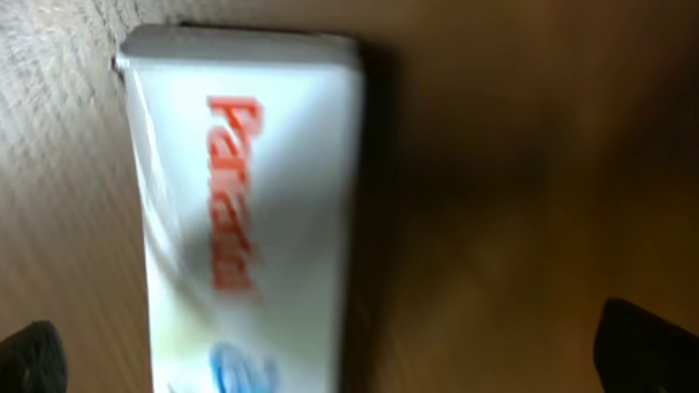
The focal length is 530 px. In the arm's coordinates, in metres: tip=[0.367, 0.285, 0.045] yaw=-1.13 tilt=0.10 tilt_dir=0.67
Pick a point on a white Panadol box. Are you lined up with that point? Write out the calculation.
White Panadol box: pixel (245, 96)
Spot straight below the gripper: (320, 276)
Offset right in the image ≈ -0.015 m
Offset up in the image ≈ 0.043 m
Image right, in the arm's axes = (cos(yaw), sin(yaw)) = (cos(-1.13), sin(-1.13)) = (0.427, -0.904)
Image up, in the arm's axes = (-sin(yaw), cos(yaw)) = (0.904, 0.427)
Move = offset right · image right + offset up · image up = -0.015 · (0.427, -0.904) + 0.043 · (0.904, 0.427) = (0.032, 0.032) m
Target = tip + move = (0.367, 0.285) + (0.032, 0.032) = (0.399, 0.317) m
Distance to move = √(0.032² + 0.032²) = 0.045 m
Lined up (within 0.02 m)? 0.045 ≥ 0.02, so no
